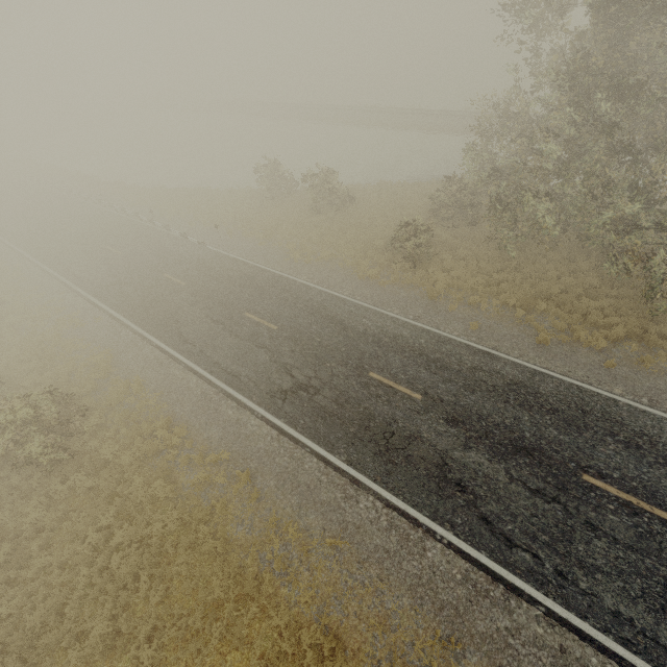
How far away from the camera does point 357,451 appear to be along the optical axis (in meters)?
11.3

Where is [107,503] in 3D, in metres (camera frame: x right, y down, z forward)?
(-7.67, 5.79, 11.34)

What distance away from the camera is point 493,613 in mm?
8203

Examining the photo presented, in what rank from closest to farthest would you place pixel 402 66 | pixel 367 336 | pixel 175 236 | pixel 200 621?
pixel 200 621 < pixel 367 336 < pixel 175 236 < pixel 402 66

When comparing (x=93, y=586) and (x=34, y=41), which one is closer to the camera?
(x=93, y=586)

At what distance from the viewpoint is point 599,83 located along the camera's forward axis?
11359 mm

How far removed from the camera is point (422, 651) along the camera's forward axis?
7875 millimetres

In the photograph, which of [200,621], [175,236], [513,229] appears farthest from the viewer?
[175,236]

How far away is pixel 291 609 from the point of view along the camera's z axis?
8781mm

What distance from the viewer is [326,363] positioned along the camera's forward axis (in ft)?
46.1

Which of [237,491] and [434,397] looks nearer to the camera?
[237,491]

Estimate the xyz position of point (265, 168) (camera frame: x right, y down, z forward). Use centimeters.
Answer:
(-518, -1253, 2530)

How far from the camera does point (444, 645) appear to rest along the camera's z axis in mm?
7832

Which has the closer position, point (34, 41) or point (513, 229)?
point (513, 229)

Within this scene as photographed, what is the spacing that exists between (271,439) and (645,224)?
53.1 feet

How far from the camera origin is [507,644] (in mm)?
7801

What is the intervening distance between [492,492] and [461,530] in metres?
1.50
